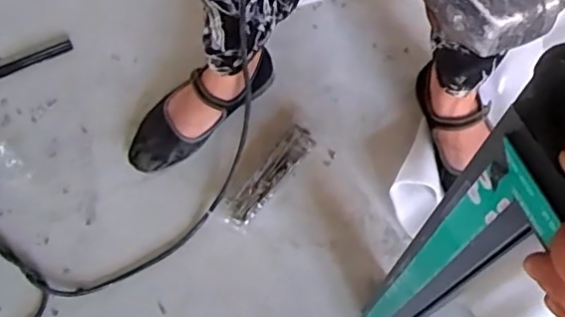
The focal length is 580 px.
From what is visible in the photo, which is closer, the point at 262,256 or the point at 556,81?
the point at 556,81

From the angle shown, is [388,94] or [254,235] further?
[388,94]

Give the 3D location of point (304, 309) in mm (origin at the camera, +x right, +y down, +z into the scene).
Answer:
(29, 199, 768)

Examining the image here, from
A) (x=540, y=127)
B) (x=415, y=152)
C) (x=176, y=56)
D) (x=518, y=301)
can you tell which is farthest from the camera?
(x=176, y=56)

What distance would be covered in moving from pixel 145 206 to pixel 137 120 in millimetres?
149

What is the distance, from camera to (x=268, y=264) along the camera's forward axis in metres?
0.793

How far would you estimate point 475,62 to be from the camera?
734 millimetres

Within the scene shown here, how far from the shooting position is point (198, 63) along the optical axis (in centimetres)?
95.8

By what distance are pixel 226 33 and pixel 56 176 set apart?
335 mm

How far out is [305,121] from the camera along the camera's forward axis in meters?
0.881

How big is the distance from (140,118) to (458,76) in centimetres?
47.7

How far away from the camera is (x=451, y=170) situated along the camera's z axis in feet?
2.637

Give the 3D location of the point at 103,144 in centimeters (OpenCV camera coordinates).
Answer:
(-26.9, -2.2, 87.6)

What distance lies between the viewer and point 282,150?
0.848m

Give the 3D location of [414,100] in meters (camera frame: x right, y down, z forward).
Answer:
(0.204, -0.090, 0.906)

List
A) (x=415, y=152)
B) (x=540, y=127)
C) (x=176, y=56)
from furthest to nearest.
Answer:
(x=176, y=56), (x=415, y=152), (x=540, y=127)

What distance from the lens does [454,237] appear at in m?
0.349

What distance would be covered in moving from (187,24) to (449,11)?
0.780m

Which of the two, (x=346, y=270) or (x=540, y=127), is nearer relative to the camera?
(x=540, y=127)

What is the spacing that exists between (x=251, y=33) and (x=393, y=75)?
0.942 ft

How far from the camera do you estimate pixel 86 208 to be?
831 mm

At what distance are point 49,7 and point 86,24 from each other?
0.255ft

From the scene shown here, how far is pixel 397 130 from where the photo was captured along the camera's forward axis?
88.3 centimetres
